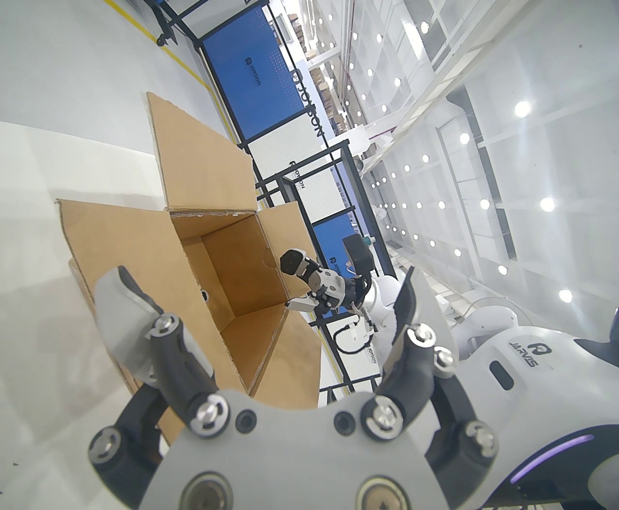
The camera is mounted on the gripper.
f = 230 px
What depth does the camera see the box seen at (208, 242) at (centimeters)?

Estimated at 55.8 cm.

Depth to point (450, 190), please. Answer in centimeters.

About 519.0 cm from the camera.

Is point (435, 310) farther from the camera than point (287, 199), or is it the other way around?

Point (287, 199) is farther.

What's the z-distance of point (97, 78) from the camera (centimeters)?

Approximately 121.5 cm.

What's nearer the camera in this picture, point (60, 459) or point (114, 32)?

Point (60, 459) is the nearer one.

